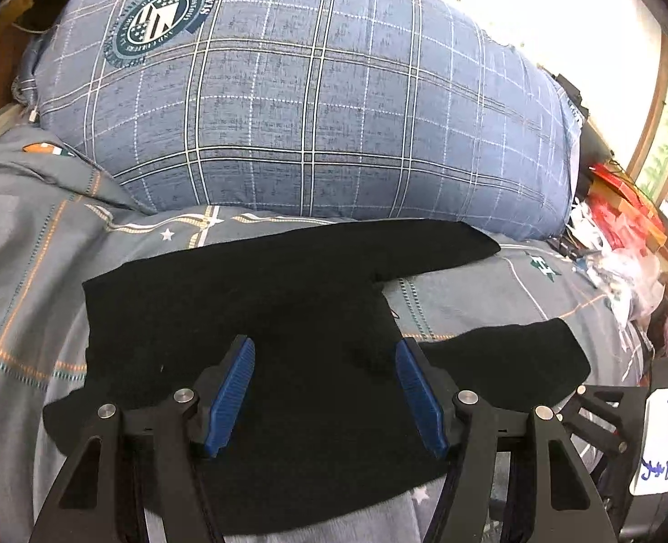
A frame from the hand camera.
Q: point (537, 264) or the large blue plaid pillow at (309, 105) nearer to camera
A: the large blue plaid pillow at (309, 105)
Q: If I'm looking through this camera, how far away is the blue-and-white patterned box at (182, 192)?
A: not in the image
